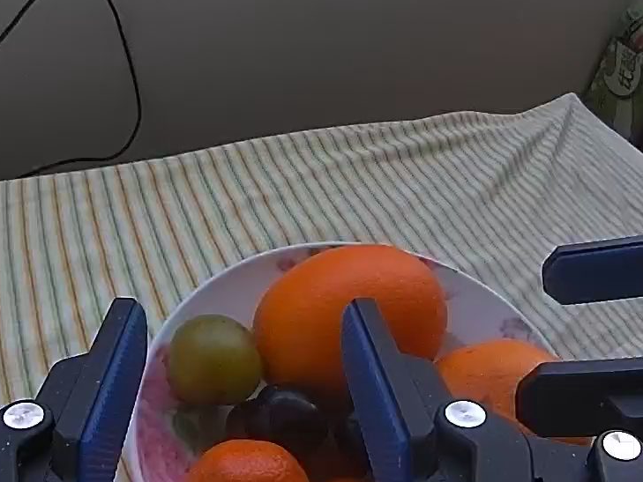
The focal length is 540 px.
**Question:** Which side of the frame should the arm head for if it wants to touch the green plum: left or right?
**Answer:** left

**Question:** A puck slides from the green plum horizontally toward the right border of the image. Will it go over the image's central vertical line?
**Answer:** yes

